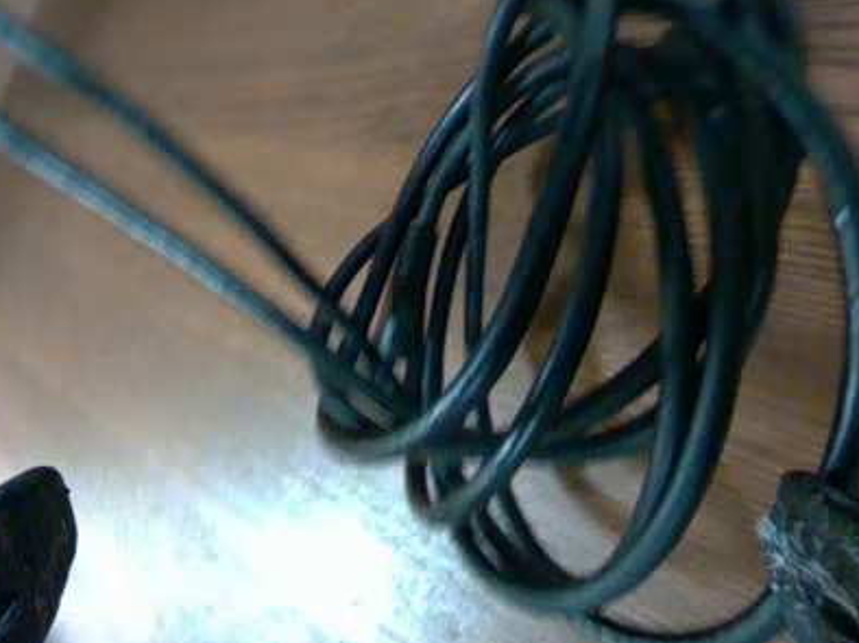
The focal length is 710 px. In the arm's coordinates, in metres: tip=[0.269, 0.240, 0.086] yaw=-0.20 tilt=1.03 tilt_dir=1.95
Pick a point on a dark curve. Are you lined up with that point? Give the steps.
Dark curve: at (759, 112)
Going straight down, the gripper lands at: (710, 530)
Offset right in the image ≈ 0.033 m
Offset up in the image ≈ 0.086 m
Image right, in the arm's axes = (cos(yaw), sin(yaw)) = (cos(-0.20), sin(-0.20)) = (0.980, -0.199)
Image up, in the arm's axes = (-sin(yaw), cos(yaw)) = (0.199, 0.980)
Move = offset right × image right + offset up × image up = 0.033 × (0.980, -0.199) + 0.086 × (0.199, 0.980) = (0.049, 0.078) m
Target = tip + move = (0.269, 0.240) + (0.049, 0.078) = (0.318, 0.318) m
Distance to move = √(0.049² + 0.078²) = 0.092 m
Lined up (within 0.02 m)? 0.092 ≥ 0.02, so no
